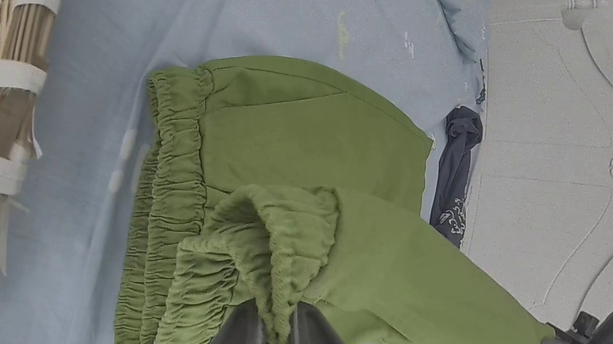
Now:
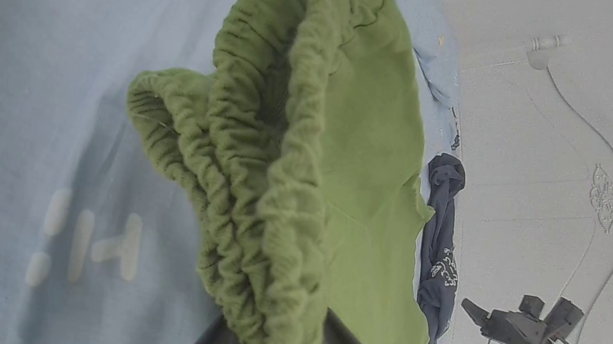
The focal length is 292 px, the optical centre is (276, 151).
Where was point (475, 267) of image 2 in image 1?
[489, 221]
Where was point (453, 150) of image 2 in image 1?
[477, 103]
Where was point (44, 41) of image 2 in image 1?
[107, 26]
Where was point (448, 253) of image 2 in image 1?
[459, 202]
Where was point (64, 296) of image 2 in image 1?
[127, 203]
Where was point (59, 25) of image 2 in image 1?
[116, 13]
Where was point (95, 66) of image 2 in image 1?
[144, 40]
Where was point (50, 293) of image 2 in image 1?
[118, 200]
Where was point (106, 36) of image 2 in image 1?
[151, 17]
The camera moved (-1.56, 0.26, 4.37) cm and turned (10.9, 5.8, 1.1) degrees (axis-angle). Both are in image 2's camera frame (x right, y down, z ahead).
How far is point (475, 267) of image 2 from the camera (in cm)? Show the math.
Match in image 1: (489, 221)
Lens distortion: too large to triangulate
Estimated depth ≈ 82.0 cm
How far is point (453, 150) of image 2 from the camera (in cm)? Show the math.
Match in image 1: (477, 103)
Lens distortion: too large to triangulate
Estimated depth ≈ 99.9 cm
